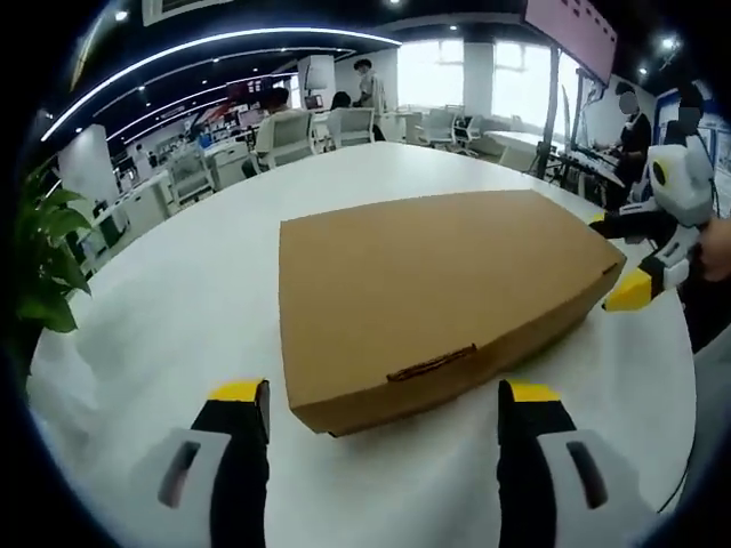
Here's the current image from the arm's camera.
(1) Which sits further from the lens, the spot at <424, 162> or the spot at <249, 369>?
Solution: the spot at <424, 162>
(2) distance from camera to the spot at <374, 250>?
Solution: 14.6 cm
(3) Looking at this photo, what's the depth of the spot at <362, 143>?
Solution: 259.3 cm
(4) Estimate the camera's range to the spot at <242, 99>.
Solution: 194.2 cm
